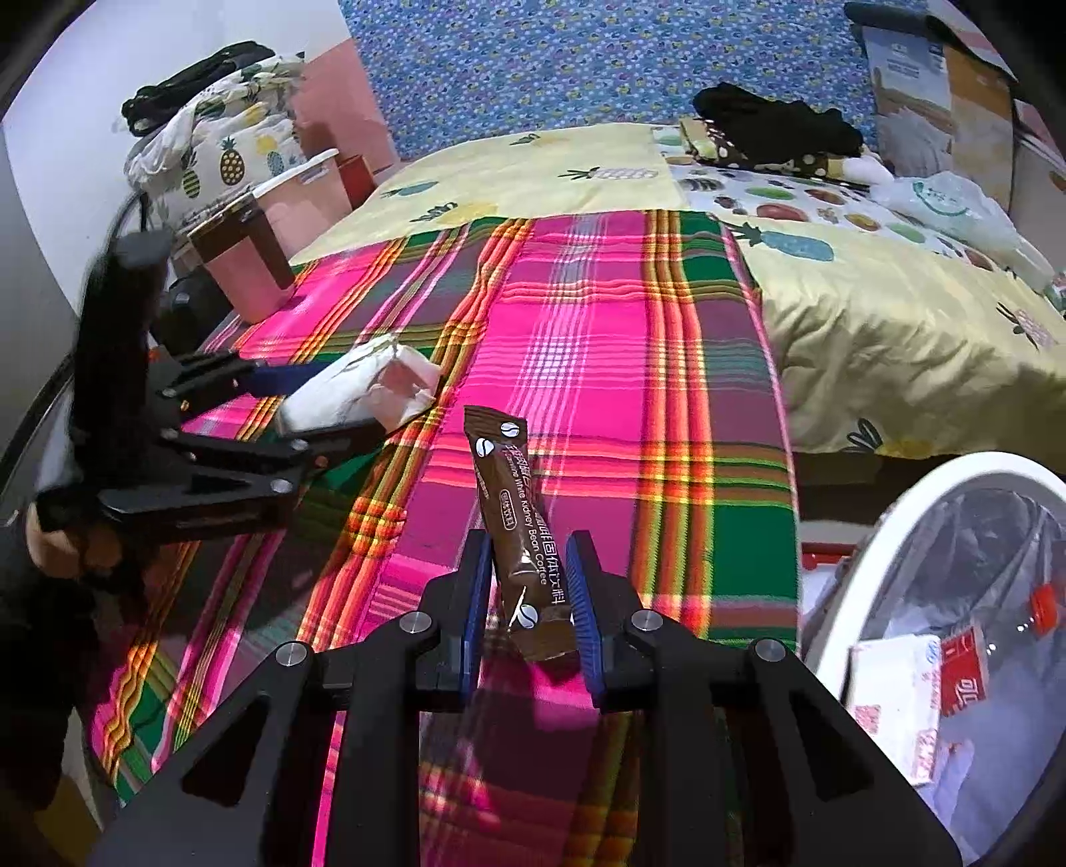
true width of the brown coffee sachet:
1.7 centimetres.
